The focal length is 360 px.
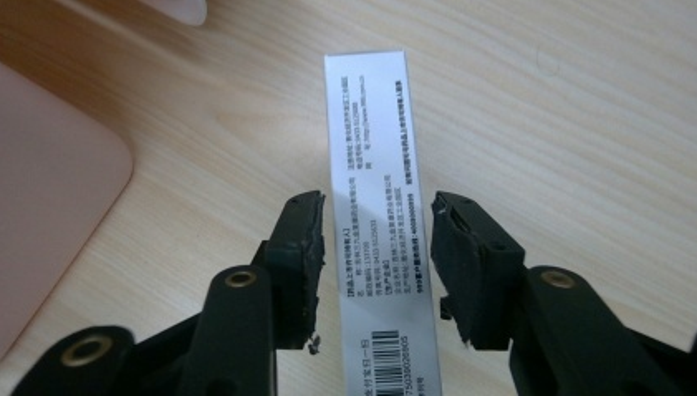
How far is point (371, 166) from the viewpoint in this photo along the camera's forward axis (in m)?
0.094

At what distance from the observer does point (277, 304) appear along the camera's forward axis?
7.6cm

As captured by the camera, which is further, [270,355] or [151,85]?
[151,85]

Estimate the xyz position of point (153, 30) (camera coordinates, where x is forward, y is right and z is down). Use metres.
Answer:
(0.227, -0.125, -0.107)

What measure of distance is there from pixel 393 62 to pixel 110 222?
18.8 cm

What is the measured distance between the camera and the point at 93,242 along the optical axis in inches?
7.94

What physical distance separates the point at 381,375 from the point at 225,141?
0.170 metres

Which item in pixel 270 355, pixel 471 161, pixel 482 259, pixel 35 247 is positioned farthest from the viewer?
pixel 471 161

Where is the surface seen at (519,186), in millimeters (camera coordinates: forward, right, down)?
(211, 100, -7)

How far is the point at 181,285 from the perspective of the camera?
19.9cm

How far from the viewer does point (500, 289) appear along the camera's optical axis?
0.074 meters

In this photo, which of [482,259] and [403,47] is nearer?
[482,259]

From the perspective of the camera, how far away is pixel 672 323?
0.197m

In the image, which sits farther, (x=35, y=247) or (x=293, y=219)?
(x=35, y=247)

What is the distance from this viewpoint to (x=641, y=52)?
229 millimetres

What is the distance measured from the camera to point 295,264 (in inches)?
2.91

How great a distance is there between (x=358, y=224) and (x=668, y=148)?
230 mm

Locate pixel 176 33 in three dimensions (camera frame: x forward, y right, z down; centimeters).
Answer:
(22.7, -11.0, -10.4)

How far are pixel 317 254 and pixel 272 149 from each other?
0.138 meters

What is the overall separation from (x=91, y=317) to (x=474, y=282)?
211 millimetres

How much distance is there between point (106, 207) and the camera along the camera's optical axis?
19.9 cm

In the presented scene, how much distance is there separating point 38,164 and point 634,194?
302 mm

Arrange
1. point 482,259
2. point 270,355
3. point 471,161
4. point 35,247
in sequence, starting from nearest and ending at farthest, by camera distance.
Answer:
point 270,355
point 482,259
point 35,247
point 471,161
